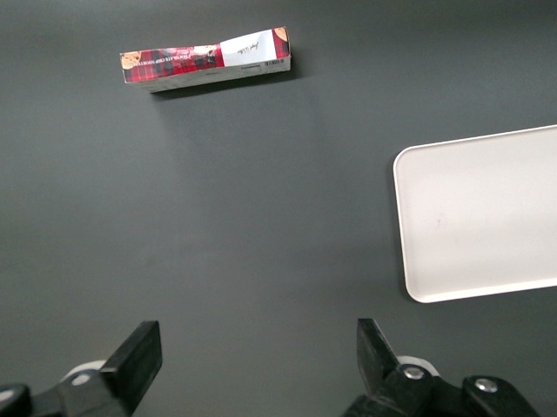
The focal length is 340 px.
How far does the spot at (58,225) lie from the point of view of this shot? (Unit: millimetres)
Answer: Roughly 579 mm.
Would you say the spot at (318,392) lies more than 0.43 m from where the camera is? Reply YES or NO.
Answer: YES.
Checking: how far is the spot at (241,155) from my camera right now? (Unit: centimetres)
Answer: Roughly 55.6 cm.
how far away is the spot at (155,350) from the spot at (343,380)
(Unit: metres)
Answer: Roughly 0.537 m.
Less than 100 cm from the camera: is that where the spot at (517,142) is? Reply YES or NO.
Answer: YES.
